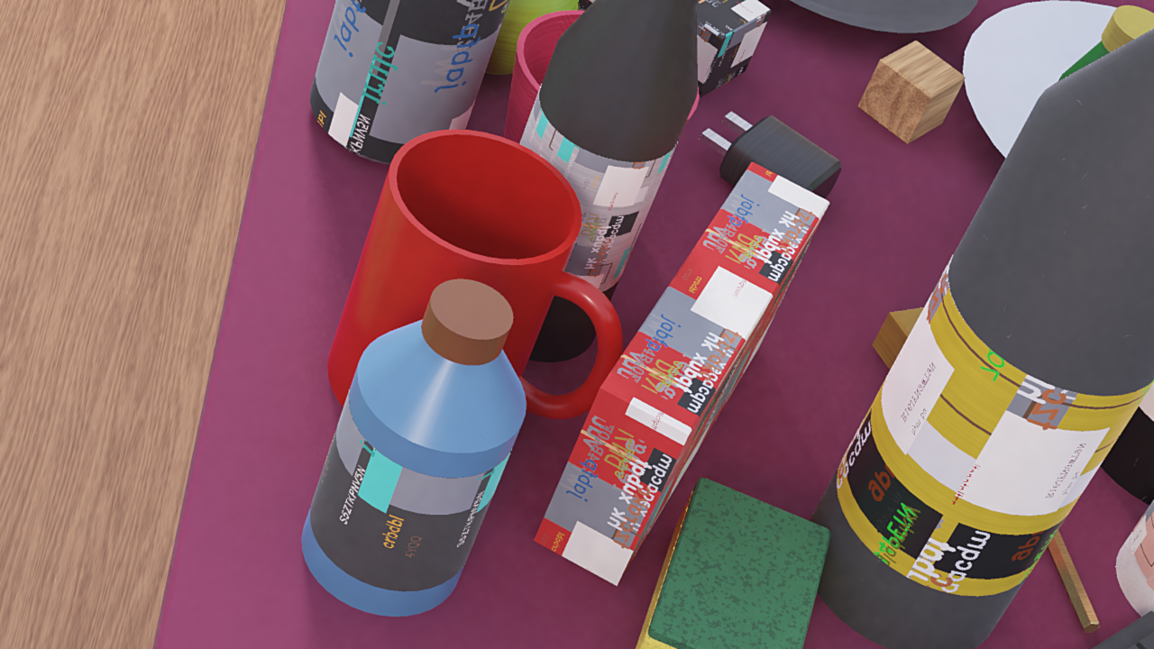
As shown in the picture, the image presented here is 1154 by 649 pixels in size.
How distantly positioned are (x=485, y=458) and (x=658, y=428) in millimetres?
76

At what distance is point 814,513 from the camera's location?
995mm

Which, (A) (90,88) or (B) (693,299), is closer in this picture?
(B) (693,299)

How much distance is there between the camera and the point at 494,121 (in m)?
1.143

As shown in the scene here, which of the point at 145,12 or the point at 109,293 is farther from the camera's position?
the point at 145,12

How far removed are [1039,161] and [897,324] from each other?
25.5 cm

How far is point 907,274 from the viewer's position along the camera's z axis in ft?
3.781

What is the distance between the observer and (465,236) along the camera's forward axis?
0.993 metres

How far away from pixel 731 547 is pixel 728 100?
336 millimetres

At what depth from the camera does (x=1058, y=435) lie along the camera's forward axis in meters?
0.886

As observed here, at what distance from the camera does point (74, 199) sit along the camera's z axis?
2.307 m

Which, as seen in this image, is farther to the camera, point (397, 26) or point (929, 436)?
point (397, 26)

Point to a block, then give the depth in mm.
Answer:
(911, 92), 1216 mm

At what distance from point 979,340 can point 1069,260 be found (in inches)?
2.13

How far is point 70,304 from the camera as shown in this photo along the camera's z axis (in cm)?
220.6

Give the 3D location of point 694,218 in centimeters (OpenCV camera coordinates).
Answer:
(5.5, -5.0, 113.5)

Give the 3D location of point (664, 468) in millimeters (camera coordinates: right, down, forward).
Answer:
(33, 54, 906)

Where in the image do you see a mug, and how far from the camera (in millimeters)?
(484, 218), 985 millimeters

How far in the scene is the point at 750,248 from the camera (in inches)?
38.68
